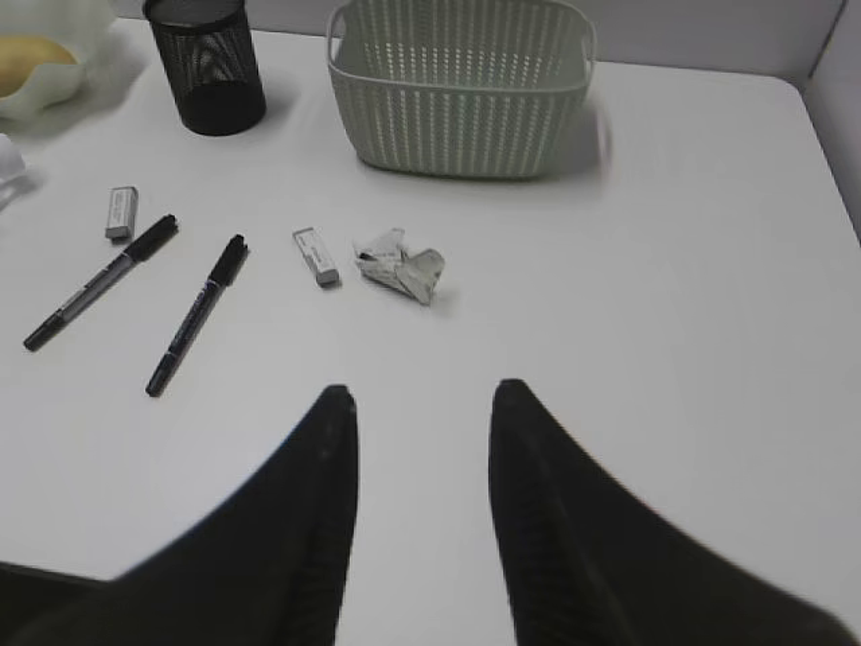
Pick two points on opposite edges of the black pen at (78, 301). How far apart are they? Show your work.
Actual span ≈ 13.3 cm
Opposite edges: (25, 346), (175, 221)
Span in the image = √((175 - 25)² + (346 - 221)²) = 195 px
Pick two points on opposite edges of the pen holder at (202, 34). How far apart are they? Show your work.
Actual span ≈ 7.3 cm
Opposite edges: (166, 72), (253, 53)
Span in the image = √((253 - 166)² + (72 - 53)²) = 89 px
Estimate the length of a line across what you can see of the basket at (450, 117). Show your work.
Actual span ≈ 18.9 cm
Opposite edges: (334, 88), (587, 88)
Span in the image = 587 - 334 = 253 px
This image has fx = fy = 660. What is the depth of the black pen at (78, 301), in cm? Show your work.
Distance from the camera = focal length · actual span / span in the image = 660 · 13.3 / 195 = 45.0 cm
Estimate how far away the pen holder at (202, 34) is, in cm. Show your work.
Distance from the camera = focal length · actual span / span in the image = 660 · 7.3 / 89 = 54.1 cm
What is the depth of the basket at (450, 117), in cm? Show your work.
Distance from the camera = focal length · actual span / span in the image = 660 · 18.9 / 253 = 49.3 cm
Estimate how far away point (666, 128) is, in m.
0.602
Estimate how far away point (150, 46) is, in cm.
67.8
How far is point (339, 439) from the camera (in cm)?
9.7
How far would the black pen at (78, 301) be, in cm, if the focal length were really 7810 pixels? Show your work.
Distance from the camera = focal length · actual span / span in the image = 7810 · 13.3 / 195 = 532.7 cm
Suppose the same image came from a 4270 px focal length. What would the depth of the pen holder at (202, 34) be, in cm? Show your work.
Distance from the camera = focal length · actual span / span in the image = 4270 · 7.3 / 89 = 350.2 cm
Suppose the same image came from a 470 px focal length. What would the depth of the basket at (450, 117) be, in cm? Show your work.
Distance from the camera = focal length · actual span / span in the image = 470 · 18.9 / 253 = 35.1 cm
